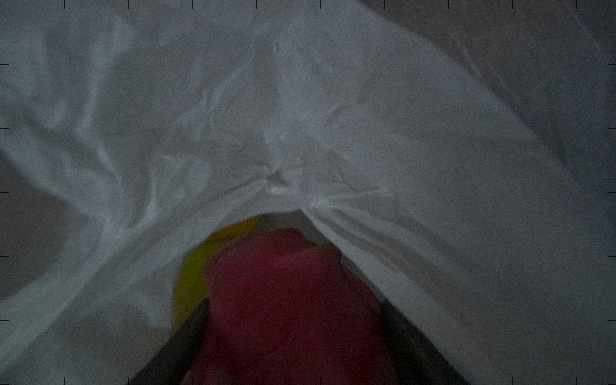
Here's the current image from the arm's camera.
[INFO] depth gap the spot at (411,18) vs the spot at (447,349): 0.093 metres
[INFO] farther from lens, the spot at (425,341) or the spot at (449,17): the spot at (449,17)
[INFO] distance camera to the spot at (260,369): 0.062 metres
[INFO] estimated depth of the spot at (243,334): 0.068 metres
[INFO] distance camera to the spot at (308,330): 0.067 metres
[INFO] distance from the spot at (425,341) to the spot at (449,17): 0.325 metres
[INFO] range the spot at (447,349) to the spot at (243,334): 0.177 metres
